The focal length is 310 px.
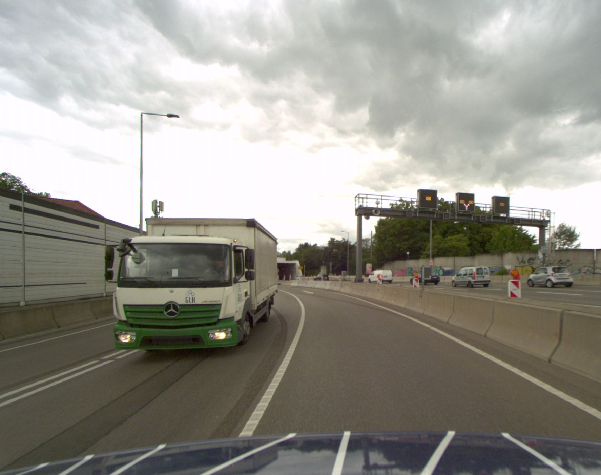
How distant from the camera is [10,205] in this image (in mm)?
12916

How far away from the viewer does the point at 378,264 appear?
70140mm

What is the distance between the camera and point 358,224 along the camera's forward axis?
23590 millimetres

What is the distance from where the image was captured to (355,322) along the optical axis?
33.4 feet

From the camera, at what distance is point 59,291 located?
14.8 meters

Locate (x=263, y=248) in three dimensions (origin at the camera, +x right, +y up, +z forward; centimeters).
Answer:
(-102, -35, 932)

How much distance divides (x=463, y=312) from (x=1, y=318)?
1357cm

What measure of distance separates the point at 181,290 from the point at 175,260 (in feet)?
5.83

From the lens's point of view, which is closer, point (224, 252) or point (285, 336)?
point (224, 252)

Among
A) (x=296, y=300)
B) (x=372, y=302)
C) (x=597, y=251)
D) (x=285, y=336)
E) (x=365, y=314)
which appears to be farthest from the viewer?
(x=597, y=251)

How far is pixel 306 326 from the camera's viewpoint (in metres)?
9.87

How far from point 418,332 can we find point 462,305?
54.2 inches

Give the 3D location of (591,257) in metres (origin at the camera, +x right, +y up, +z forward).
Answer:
(30.50, -1.85, 28.01)

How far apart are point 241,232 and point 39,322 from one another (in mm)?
8909

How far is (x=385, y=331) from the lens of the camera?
8222mm

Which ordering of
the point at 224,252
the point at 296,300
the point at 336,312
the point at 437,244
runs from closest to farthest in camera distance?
1. the point at 224,252
2. the point at 336,312
3. the point at 296,300
4. the point at 437,244

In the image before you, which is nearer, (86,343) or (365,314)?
(86,343)

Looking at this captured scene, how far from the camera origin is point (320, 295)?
75.2ft

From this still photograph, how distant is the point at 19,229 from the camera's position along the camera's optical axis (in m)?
13.2

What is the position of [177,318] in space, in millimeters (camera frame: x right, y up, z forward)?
(-2270, -1552, 6113)

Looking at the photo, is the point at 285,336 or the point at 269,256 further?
the point at 269,256

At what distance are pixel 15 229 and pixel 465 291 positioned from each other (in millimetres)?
23550

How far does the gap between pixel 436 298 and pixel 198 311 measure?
23.0 ft
